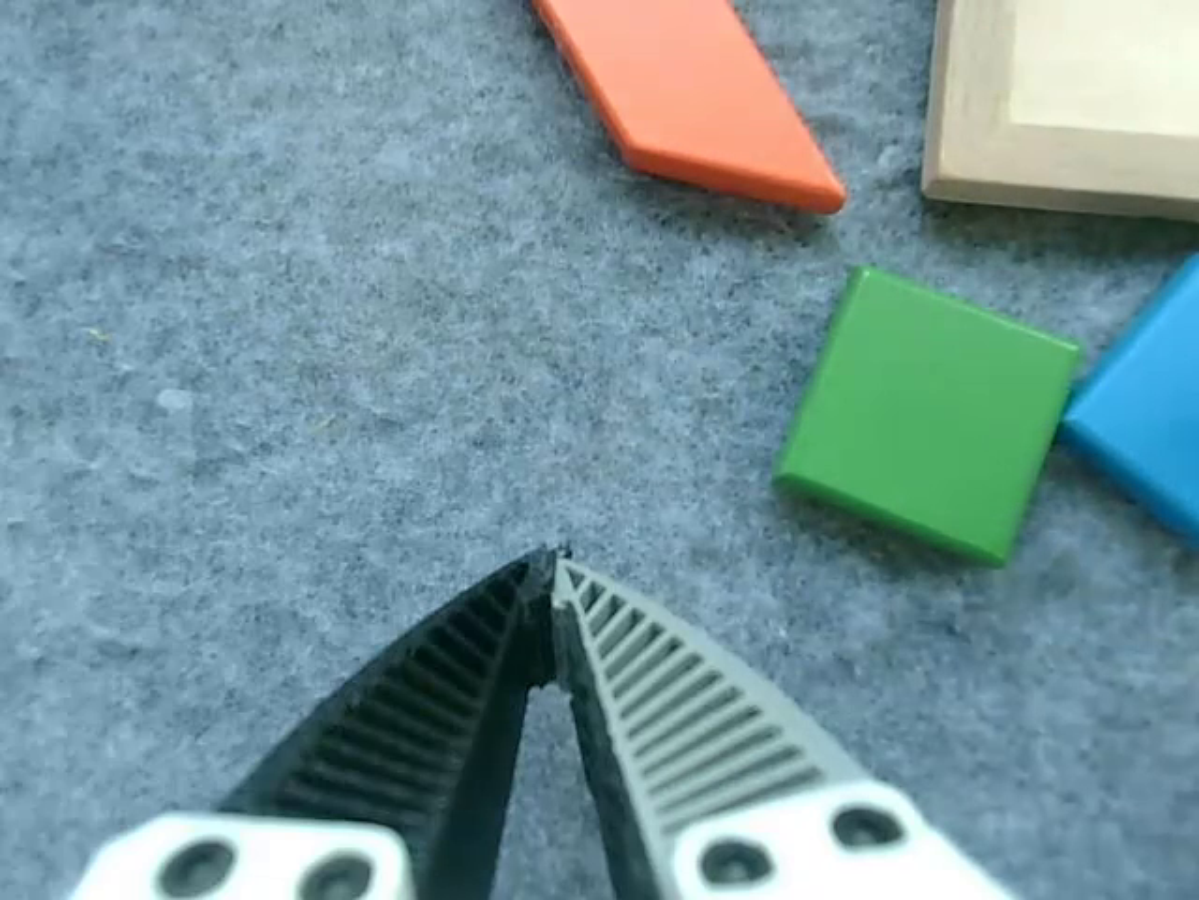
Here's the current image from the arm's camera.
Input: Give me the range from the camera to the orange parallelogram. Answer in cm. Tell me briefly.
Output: 13.1 centimeters.
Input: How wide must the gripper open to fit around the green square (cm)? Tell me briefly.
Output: Just about 3.5 centimeters.
